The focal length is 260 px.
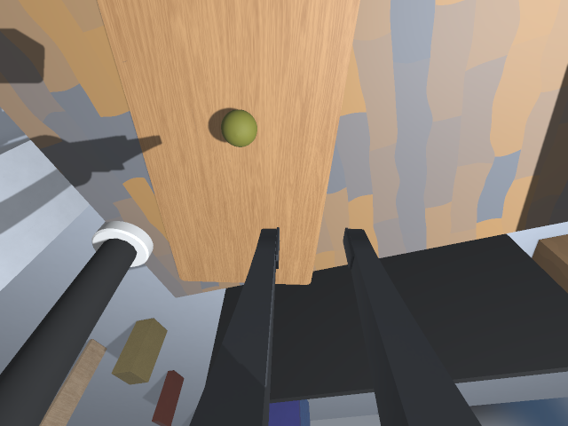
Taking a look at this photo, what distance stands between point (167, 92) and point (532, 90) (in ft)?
1.411

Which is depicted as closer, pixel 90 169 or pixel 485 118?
pixel 485 118

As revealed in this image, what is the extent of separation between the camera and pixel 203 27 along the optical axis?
0.880 feet

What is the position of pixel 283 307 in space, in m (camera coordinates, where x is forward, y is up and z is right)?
(0.698, -0.254, -0.001)

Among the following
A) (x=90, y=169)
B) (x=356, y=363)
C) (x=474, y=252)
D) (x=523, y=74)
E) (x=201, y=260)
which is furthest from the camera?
(x=474, y=252)

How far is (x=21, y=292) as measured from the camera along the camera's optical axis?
76.67 inches

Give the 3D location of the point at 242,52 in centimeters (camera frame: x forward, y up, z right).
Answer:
(28.1, 17.4, -4.5)

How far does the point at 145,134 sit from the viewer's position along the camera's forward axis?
33.6 cm

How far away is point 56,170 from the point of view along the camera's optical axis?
1173 millimetres

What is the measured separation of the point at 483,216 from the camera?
41.9 cm

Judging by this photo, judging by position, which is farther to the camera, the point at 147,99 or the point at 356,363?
the point at 356,363

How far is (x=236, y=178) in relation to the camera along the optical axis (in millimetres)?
375

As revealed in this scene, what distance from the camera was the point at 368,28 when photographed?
10.63 inches

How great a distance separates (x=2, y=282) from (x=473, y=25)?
139.9cm

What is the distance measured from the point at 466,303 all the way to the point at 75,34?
78.9cm

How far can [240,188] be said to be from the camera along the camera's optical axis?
38.5 cm

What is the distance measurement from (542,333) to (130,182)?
770 millimetres

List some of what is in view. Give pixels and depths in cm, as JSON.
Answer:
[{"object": "ball", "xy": [239, 128], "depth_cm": 28.9}]
